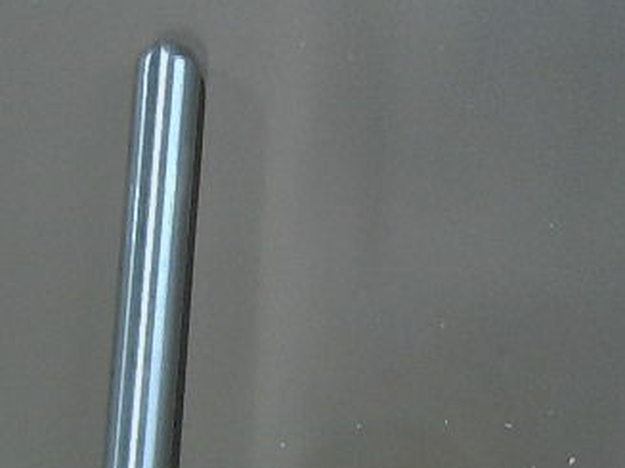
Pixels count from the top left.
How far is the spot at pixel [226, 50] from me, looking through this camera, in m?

The camera is 0.348 meters from the spot at pixel [226, 50].

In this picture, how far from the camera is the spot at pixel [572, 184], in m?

0.309 meters or so.

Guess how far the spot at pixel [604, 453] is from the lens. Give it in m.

About 0.304 meters.

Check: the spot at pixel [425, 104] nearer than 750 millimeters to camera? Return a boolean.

true

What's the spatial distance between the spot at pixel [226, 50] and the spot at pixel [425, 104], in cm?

Just about 8.2 centimeters.

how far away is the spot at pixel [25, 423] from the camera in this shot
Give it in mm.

Roughly 370 millimeters from the viewpoint.

